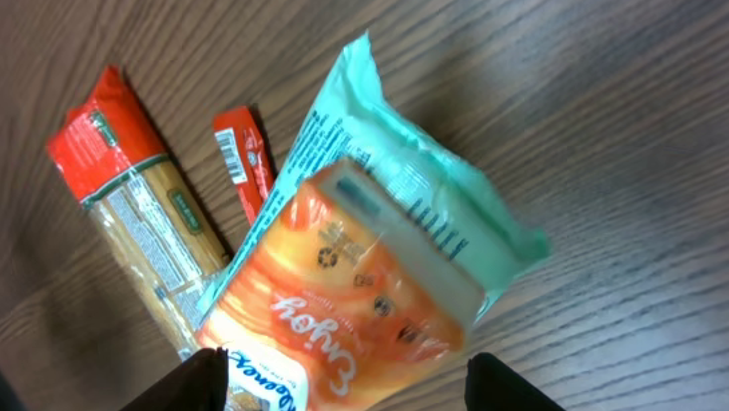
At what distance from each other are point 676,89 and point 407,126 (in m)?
0.129

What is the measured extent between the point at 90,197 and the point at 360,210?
25.5 centimetres

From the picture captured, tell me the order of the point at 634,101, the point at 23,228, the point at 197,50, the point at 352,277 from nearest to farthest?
the point at 352,277 → the point at 634,101 → the point at 197,50 → the point at 23,228

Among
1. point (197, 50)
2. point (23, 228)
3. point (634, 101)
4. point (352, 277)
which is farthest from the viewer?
point (23, 228)

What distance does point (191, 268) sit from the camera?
10.78 inches

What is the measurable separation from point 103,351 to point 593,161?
1.438ft

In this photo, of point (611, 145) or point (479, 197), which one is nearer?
point (479, 197)

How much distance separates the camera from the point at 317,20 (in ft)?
0.727

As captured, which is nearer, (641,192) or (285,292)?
(285,292)

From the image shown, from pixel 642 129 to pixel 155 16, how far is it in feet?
0.874

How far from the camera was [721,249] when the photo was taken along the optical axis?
0.610 feet

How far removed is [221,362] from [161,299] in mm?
228

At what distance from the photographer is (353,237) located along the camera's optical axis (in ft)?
0.315

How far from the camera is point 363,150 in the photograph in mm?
115

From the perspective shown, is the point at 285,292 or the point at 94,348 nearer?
the point at 285,292

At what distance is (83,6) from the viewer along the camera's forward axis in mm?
278

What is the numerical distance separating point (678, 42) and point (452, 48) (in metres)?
0.086

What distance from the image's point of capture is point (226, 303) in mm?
121

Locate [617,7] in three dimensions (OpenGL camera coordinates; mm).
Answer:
(99, 78, -174)

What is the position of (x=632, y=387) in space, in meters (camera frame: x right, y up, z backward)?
(0.134, -0.091, -0.219)

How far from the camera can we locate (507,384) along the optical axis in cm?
7.5

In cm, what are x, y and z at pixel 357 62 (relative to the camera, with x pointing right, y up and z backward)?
(-0.2, 3.9, -12.0)

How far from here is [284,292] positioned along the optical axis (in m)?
0.108
